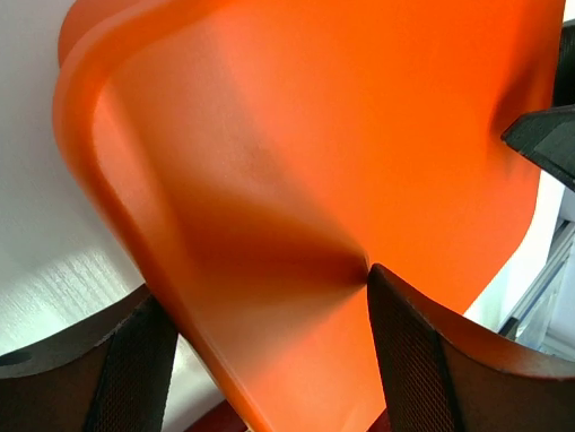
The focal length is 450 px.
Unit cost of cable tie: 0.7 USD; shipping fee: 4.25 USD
- Could you estimate how far pixel (275,69) is from the camera in meters? A rough figure will do. Digits only.
= 0.09
- Please compute the straight-line distance between pixel (151,67) and the point at (319,113). Report lengths in meters. A rough figure will do. Digits only.
= 0.04
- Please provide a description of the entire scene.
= A smooth, bright orange object with a raised, rounded rim, resembling a tray or container, fills much of the view. Dark ridged gripper fingers appear along the bottom edge, and another dark pointed shape enters from the right. A pale surface is visible on the left.
- Which sits closer to the camera, the point at (319,113) or pixel (151,67), in this frame?
= pixel (151,67)
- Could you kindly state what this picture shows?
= The picture shows a close-up view of a glossy orange object with a rounded rim, with dark gripper fingers at the edge of the frame.
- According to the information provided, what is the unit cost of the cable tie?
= The unit cost of the cable tie is 0.7 USD.
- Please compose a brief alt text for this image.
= Dark gripper fingers beside a bright orange, tray-like object.
- Is pixel (159,287) less than 0.24 meters from the camera?
= Yes.
